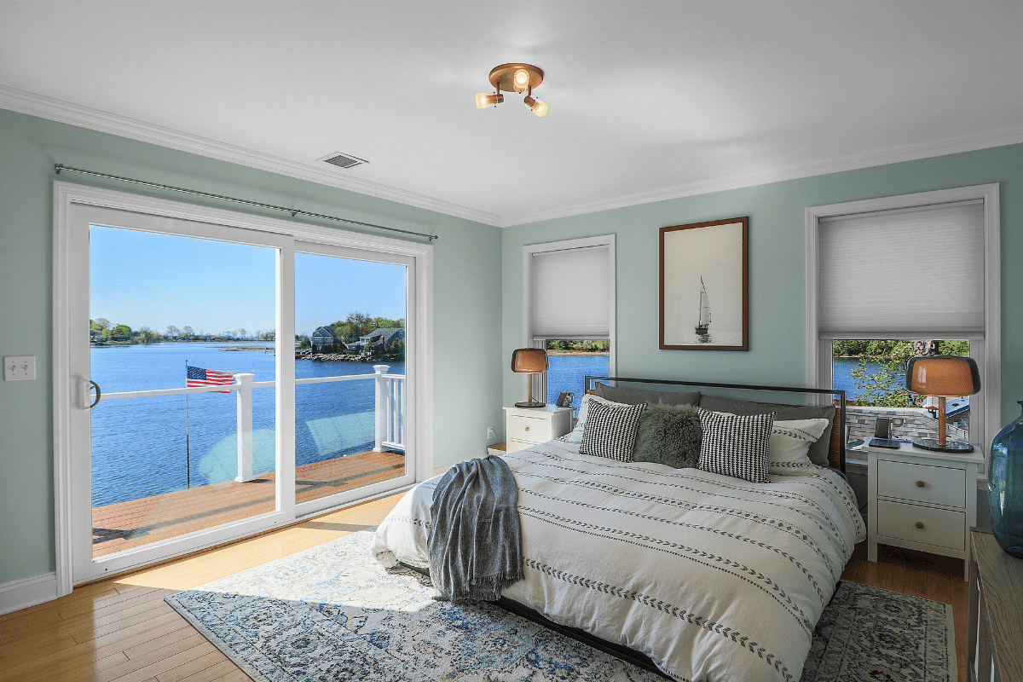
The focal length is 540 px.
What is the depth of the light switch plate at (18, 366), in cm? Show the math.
Opposite edges: (4, 368), (35, 368)
True span ≈ 15.8 cm
Apparent span = 35 - 4 = 31 px
Distance = focal length × true span / apparent span = 540 × 15.8 / 31 = 275.2 cm
